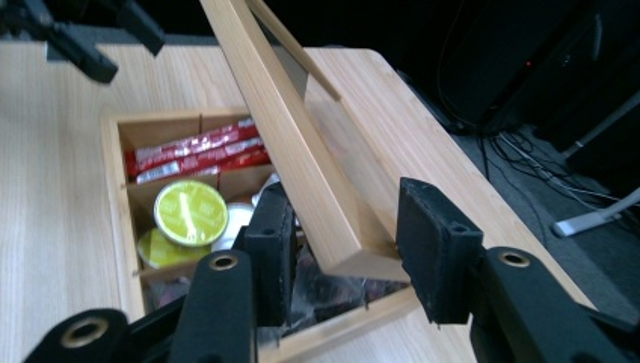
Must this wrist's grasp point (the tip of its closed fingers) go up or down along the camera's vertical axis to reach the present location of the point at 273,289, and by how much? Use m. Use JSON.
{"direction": "down", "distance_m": 0.018}

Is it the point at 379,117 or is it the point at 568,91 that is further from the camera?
the point at 568,91

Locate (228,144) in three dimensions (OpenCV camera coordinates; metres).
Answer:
(-0.084, -0.034, 0.305)

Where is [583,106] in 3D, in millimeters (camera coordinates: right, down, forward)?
(1445, -409, 1782)

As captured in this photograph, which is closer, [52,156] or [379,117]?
[52,156]

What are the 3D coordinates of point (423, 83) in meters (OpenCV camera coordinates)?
(0.533, -0.499, 1.680)

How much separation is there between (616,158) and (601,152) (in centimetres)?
6.8

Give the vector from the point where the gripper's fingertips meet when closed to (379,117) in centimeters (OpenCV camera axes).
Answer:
(8.5, -10.6, 39.8)

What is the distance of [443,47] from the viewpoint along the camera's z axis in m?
1.474

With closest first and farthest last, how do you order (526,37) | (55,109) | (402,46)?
1. (55,109)
2. (526,37)
3. (402,46)

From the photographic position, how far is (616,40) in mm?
1481

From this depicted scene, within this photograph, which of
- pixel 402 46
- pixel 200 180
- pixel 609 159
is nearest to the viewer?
pixel 200 180

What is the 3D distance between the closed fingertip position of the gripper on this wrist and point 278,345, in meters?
0.135

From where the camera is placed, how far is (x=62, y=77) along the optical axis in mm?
379

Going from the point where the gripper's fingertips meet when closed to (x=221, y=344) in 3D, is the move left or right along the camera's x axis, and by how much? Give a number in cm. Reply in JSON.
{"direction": "left", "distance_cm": 2.3}

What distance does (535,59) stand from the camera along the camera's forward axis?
1.398m

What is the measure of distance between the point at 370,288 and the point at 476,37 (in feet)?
4.804

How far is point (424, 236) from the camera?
0.080 m

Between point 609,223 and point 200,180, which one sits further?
point 609,223

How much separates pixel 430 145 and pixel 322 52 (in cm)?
25.5

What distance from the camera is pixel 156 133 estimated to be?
29.6 centimetres

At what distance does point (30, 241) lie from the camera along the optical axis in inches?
10.43

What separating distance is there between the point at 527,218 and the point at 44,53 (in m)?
1.712

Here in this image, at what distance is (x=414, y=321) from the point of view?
1.048 feet

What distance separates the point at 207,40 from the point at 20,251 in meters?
1.452

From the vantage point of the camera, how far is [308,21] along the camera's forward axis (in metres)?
1.449

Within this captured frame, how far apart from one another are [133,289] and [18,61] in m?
0.357
